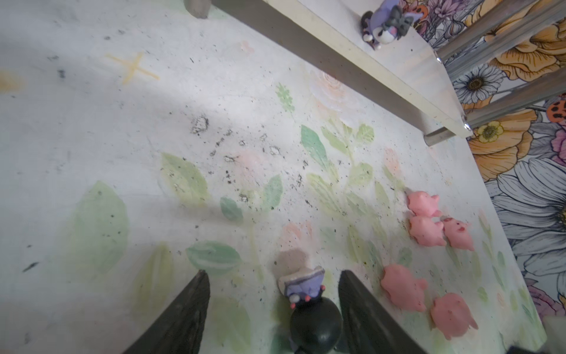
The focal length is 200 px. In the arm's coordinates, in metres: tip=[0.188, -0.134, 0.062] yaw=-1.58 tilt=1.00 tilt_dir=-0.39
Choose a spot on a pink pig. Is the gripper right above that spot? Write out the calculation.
Pink pig: at (405, 288)
Spot straight below the gripper: (233, 280)
Error right in the picture ≈ 0.168 m
Error up in the picture ≈ -0.009 m
Picture right, in the arm's axes = (cos(yaw), sin(yaw)) = (cos(-1.58), sin(-1.58)) = (-0.009, -1.000)
Picture up, in the arm's axes = (-sin(yaw), cos(yaw)) = (1.000, -0.009)
Move = error right * picture right + error up * picture up = 0.168 * (-0.009, -1.000) + (-0.009) * (1.000, -0.009) = (-0.011, -0.168) m
Goal = tip + move = (0.188, -0.134) + (-0.011, -0.168) = (0.177, -0.302) m
Distance to move = sqrt((-0.011)^2 + (-0.168)^2) = 0.168 m
Lined up (within 0.02 m)? 0.168 >= 0.02, so no
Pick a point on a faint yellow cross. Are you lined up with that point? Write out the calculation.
Faint yellow cross: at (132, 65)
Spot straight below the gripper: (233, 280)
Error right in the picture ≈ -0.091 m
Error up in the picture ≈ 0.136 m
Picture right, in the arm's axes = (cos(yaw), sin(yaw)) = (cos(-1.58), sin(-1.58)) = (-0.009, -1.000)
Picture up, in the arm's axes = (-sin(yaw), cos(yaw)) = (1.000, -0.009)
Move = error right * picture right + error up * picture up = -0.091 * (-0.009, -1.000) + 0.136 * (1.000, -0.009) = (0.137, 0.090) m
Goal = tip + move = (0.188, -0.134) + (0.137, 0.090) = (0.325, -0.044) m
Distance to move = sqrt(0.137^2 + 0.090^2) = 0.164 m
Lined up (within 0.02 m)? 0.164 >= 0.02, so no
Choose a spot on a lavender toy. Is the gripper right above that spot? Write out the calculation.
Lavender toy: at (386, 25)
Spot straight below the gripper: (233, 280)
Error right in the picture ≈ 0.107 m
Error up in the picture ≈ 0.216 m
Picture right, in the arm's axes = (cos(yaw), sin(yaw)) = (cos(-1.58), sin(-1.58)) = (-0.009, -1.000)
Picture up, in the arm's axes = (-sin(yaw), cos(yaw)) = (1.000, -0.009)
Move = error right * picture right + error up * picture up = 0.107 * (-0.009, -1.000) + 0.216 * (1.000, -0.009) = (0.215, -0.109) m
Goal = tip + move = (0.188, -0.134) + (0.215, -0.109) = (0.403, -0.243) m
Distance to move = sqrt(0.215^2 + (-0.109)^2) = 0.241 m
Lined up (within 0.02 m)? 0.241 >= 0.02, so no
